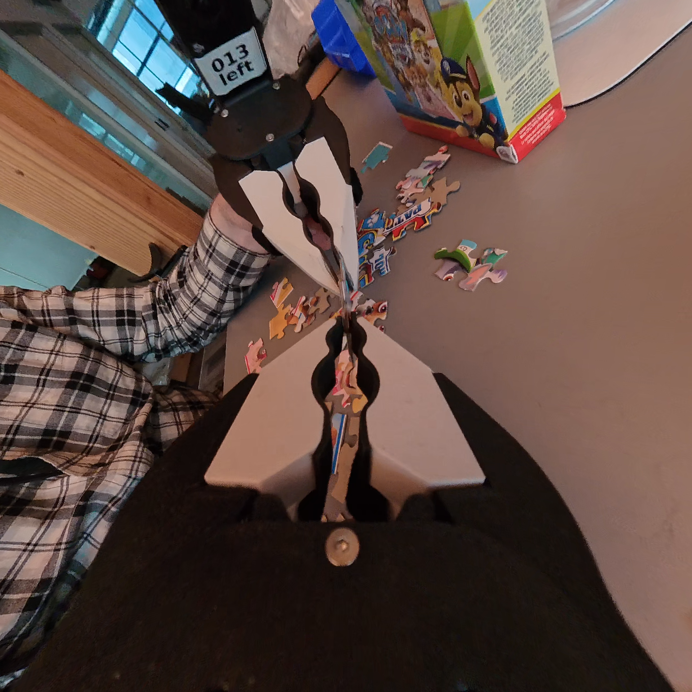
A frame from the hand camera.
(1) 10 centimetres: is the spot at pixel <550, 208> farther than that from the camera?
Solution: Yes
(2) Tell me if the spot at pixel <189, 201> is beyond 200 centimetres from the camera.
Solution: Yes
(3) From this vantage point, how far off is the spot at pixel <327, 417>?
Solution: 7.9 centimetres
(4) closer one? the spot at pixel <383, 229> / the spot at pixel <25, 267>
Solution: The spot at pixel <383, 229>
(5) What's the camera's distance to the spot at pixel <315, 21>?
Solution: 54.8 centimetres
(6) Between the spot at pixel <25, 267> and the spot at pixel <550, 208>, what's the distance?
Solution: 353.6 centimetres
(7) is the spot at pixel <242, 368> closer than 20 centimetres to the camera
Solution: No
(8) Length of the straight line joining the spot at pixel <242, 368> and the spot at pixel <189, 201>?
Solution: 466.6 centimetres
